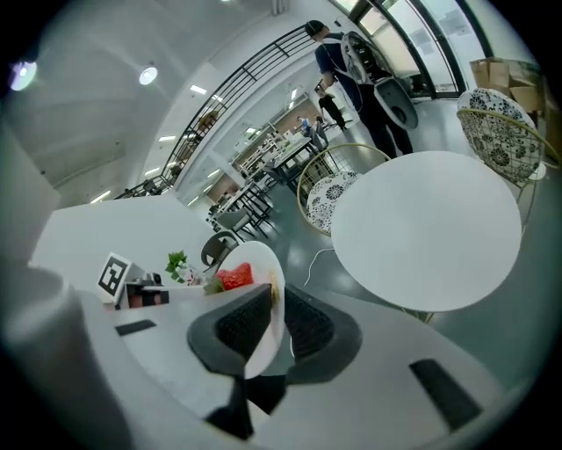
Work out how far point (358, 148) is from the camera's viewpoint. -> Around 231.8 centimeters
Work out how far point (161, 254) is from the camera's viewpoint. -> Around 199.7 centimeters
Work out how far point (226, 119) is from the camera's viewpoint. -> Around 346.4 centimeters
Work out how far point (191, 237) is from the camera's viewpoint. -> Around 291.0 centimeters
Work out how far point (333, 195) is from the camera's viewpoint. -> Around 69.9 centimeters
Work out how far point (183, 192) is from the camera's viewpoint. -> Around 477.1 centimeters
